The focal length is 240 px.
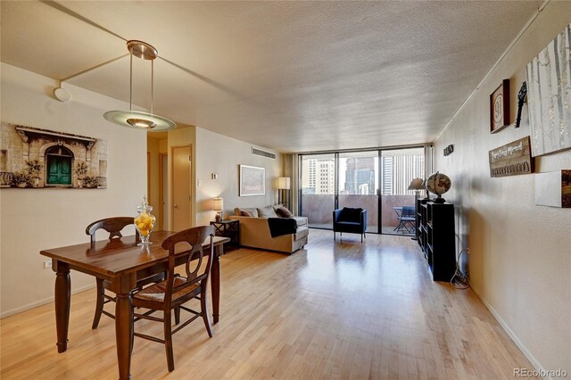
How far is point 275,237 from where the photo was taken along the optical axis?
4.77 metres

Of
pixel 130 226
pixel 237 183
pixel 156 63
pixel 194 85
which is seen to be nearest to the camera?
pixel 156 63

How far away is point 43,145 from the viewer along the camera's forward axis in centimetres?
260

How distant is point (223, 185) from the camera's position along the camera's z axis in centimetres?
536

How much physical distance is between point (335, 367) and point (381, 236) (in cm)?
504

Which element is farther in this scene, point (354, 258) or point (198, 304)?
point (354, 258)

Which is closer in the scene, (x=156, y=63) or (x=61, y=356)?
(x=61, y=356)

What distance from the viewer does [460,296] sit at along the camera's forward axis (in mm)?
2809

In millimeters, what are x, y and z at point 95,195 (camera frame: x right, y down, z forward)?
(-2455, 75, 3068)

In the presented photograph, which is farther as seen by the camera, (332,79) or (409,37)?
(332,79)

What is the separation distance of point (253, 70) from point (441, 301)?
3.26 metres

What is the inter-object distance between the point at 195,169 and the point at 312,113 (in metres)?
2.47

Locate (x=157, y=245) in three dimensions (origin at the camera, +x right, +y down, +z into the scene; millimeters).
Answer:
(-1103, 480, 2041)

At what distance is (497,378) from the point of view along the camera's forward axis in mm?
1584

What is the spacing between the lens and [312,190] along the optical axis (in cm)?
787

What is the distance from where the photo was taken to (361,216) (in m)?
5.54

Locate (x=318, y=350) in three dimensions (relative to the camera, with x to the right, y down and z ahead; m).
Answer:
(0.26, 1.27, 1.88)

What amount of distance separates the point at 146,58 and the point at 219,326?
2559 millimetres

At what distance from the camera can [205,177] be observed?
15.9 ft

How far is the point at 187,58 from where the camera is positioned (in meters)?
2.21

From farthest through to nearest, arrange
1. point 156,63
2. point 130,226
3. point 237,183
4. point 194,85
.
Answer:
1. point 237,183
2. point 130,226
3. point 194,85
4. point 156,63

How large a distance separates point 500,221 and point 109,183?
4.53 m

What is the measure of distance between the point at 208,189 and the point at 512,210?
15.0 ft
